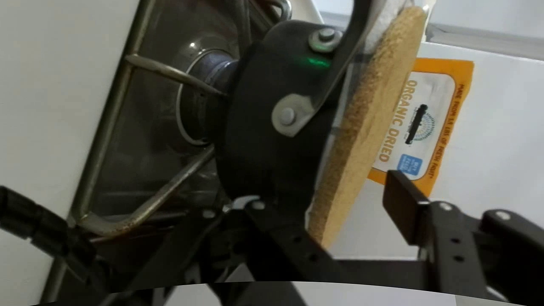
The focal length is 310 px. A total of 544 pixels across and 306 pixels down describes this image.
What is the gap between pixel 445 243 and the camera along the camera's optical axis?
0.093 meters

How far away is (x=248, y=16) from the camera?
0.260 m

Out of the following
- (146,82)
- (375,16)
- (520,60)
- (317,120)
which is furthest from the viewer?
(520,60)

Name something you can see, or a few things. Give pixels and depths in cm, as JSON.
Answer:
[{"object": "mat", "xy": [361, 127], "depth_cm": 15.1}]

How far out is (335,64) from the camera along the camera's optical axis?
0.529ft

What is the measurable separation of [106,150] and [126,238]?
66mm

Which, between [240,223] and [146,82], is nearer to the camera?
[240,223]

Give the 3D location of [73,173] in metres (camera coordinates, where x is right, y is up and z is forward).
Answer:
(-0.113, -0.011, 0.175)

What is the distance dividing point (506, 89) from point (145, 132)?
412 mm

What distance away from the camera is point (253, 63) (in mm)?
203

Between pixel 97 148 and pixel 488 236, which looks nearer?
pixel 488 236

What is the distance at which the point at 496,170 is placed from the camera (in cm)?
37.5

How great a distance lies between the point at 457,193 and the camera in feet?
1.270

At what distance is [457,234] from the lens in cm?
9.8

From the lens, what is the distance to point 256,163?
205mm

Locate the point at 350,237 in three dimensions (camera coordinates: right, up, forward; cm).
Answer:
(10.6, -11.5, 43.0)

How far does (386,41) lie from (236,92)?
97 mm

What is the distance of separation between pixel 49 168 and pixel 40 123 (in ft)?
0.082
